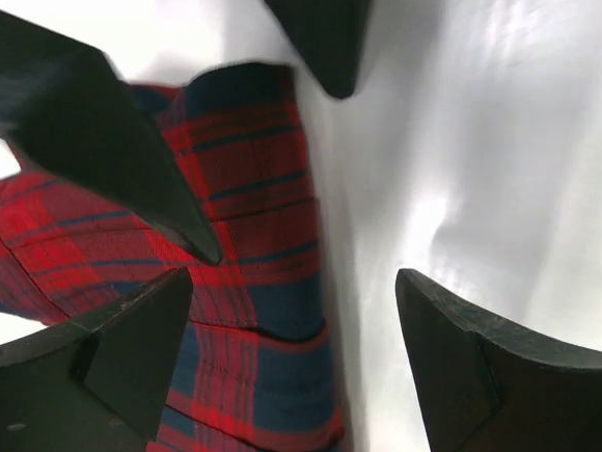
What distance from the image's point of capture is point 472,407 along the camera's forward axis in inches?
3.30

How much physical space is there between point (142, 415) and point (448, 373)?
8.2 centimetres

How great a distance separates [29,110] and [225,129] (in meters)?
0.069

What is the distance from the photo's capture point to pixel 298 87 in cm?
18.1

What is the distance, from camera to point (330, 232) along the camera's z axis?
0.621 ft

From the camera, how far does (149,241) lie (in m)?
0.165

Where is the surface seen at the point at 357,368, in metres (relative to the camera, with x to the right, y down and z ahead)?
(0.028, 0.070, 0.201)

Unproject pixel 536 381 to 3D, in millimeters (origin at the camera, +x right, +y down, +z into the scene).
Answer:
(35, 23, 60)

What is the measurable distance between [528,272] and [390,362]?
2.93 inches

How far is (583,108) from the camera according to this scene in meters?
0.129

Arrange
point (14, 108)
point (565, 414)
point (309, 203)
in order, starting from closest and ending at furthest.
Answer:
1. point (565, 414)
2. point (14, 108)
3. point (309, 203)

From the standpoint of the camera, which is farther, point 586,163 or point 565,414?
point 586,163

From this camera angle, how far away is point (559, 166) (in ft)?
0.447

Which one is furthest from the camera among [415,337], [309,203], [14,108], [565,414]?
[309,203]

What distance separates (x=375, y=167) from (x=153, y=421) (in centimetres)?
12.2

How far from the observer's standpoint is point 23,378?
66 mm

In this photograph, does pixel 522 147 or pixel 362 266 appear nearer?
pixel 522 147

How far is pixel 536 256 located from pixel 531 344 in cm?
8.3

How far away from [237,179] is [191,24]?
9.9 cm

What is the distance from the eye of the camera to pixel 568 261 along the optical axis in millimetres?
141

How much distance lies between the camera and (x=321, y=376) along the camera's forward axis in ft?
0.571

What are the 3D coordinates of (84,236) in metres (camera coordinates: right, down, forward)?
(-0.096, 0.005, 0.180)

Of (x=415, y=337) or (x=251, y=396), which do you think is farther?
(x=251, y=396)
